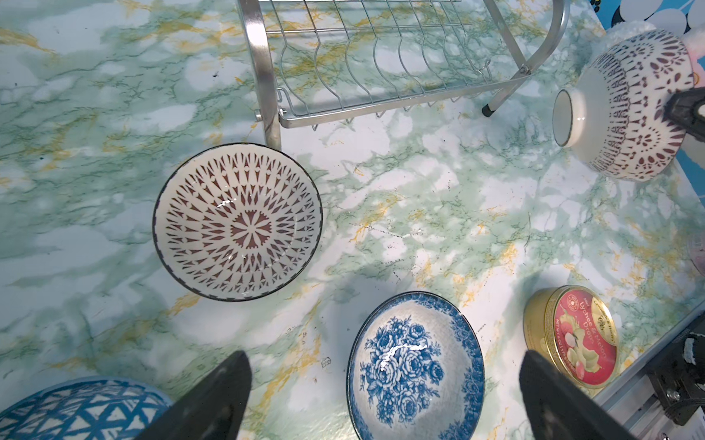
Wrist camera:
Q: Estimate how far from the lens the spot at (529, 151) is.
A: 395 millimeters
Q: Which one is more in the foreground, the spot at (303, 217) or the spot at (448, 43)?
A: the spot at (303, 217)
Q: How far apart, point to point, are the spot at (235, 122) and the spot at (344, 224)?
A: 151 millimeters
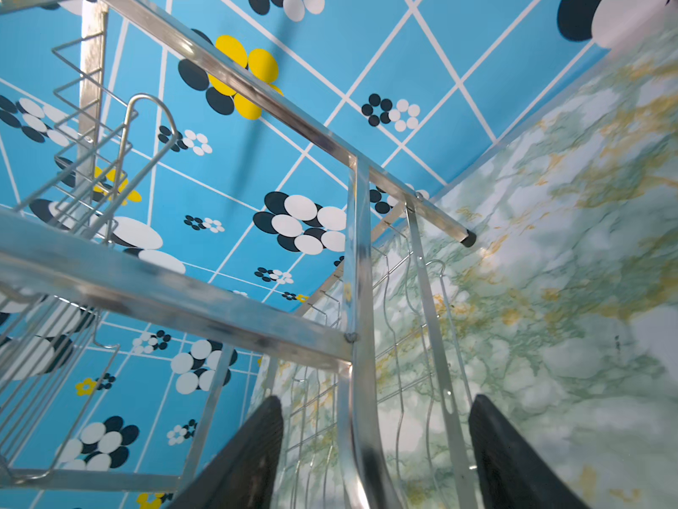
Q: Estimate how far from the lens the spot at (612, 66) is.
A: 220 millimeters
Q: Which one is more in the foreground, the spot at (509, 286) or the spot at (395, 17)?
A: the spot at (509, 286)
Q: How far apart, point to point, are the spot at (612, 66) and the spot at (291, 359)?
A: 336 millimeters
